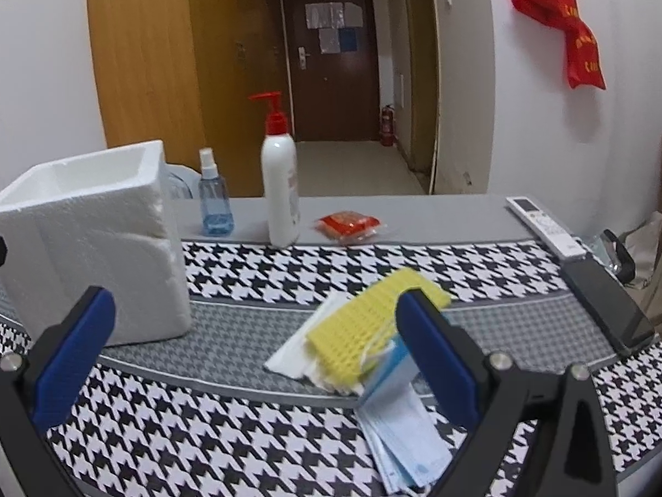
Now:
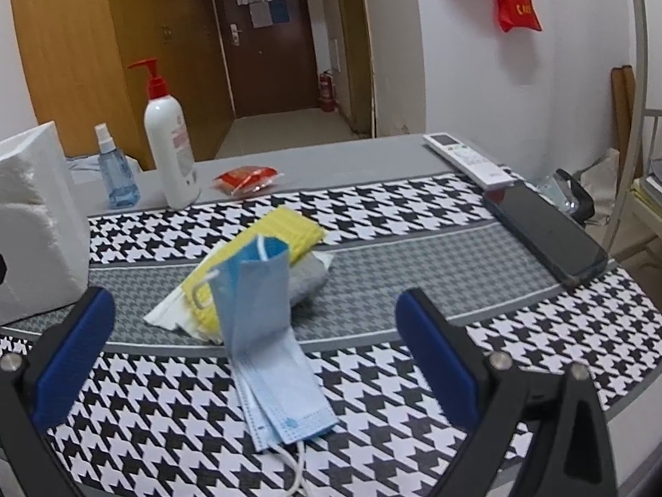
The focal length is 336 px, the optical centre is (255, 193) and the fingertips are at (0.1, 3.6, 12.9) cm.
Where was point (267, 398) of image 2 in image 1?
[398, 447]
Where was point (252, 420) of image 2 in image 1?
[383, 466]
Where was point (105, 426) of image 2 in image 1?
[228, 472]
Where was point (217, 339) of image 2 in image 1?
[344, 391]
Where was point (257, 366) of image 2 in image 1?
[385, 418]
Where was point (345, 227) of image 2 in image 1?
[447, 288]
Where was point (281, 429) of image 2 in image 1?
[414, 474]
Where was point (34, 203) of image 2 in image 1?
[158, 237]
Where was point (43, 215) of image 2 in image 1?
[166, 250]
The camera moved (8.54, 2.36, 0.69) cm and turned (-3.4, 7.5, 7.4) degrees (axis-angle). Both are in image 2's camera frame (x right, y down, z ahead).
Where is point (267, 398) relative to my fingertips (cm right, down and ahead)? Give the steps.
Match in image 1: (398, 447)
Lens distortion: too large to triangulate
Depth by eye: about 17.4 cm
Right of the camera: about 0.8 cm
Down from the camera: about 12.3 cm
From the fingertips = (right, down, depth) - fingertips = (0.8, 12.3, 17.4) - (0.1, 3.6, 12.9) = (0.7, 8.7, 4.5) cm
Between the fingers? no
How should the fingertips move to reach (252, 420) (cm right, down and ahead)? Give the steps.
Match in image 1: (383, 466)
Lens distortion: too large to triangulate
Depth by eye: about 16.6 cm
Right of the camera: about -0.2 cm
Down from the camera: about 13.4 cm
From the fingertips = (right, down, depth) - fingertips = (-0.2, 13.4, 16.6) - (0.1, 3.6, 12.9) = (-0.3, 9.8, 3.7) cm
Between the fingers? no
